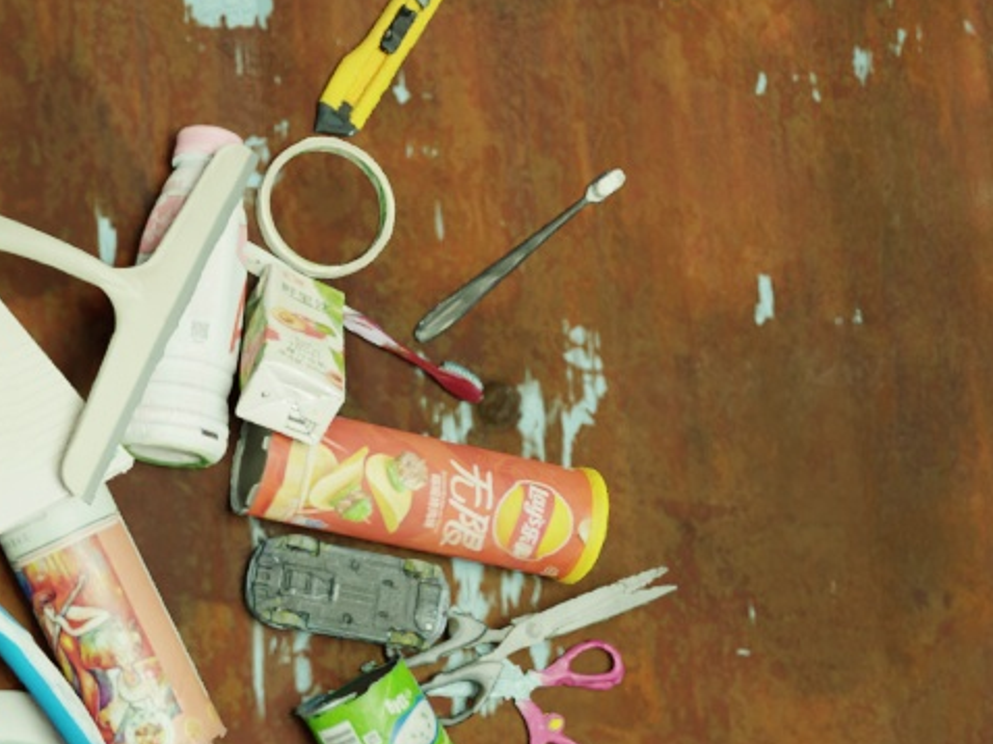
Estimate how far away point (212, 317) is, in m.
1.079
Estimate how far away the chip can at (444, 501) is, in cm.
113.0
